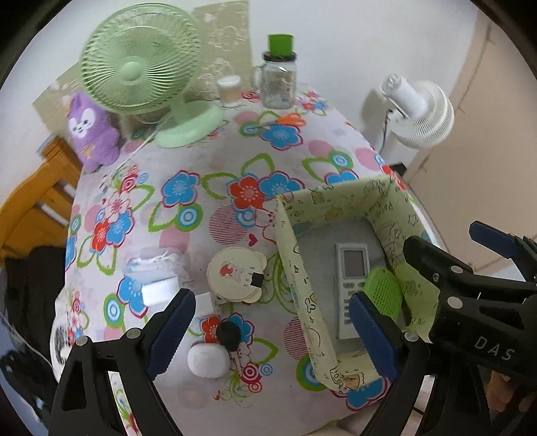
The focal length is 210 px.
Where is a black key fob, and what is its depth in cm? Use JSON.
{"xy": [228, 332], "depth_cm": 23.8}
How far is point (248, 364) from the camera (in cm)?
22.3
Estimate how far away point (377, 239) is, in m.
0.276
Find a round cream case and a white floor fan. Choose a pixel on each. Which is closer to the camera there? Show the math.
Round cream case: pixel (235, 273), depth ≈ 26.4 cm
White floor fan: pixel (420, 111), depth ≈ 46.1 cm
Compare the depths: 26.4 < 46.1
Closer to the camera: round cream case
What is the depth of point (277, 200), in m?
0.201
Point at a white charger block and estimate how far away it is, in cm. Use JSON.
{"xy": [159, 292], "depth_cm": 21.7}
